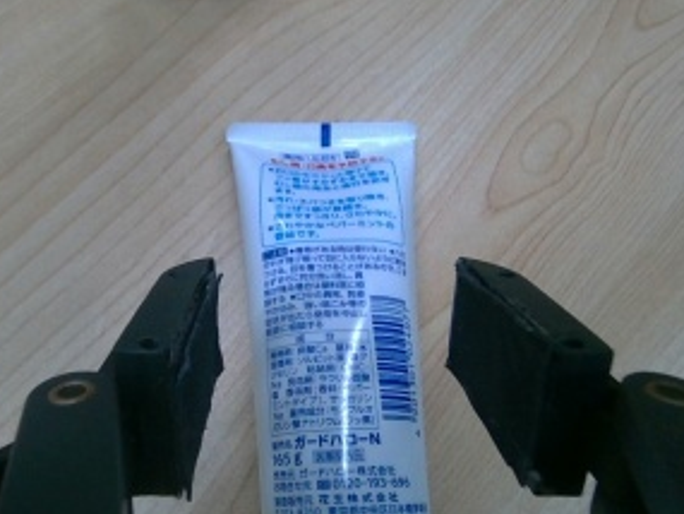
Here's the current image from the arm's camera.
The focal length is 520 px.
pixel of the tube	(330, 342)
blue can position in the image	Not in frame.
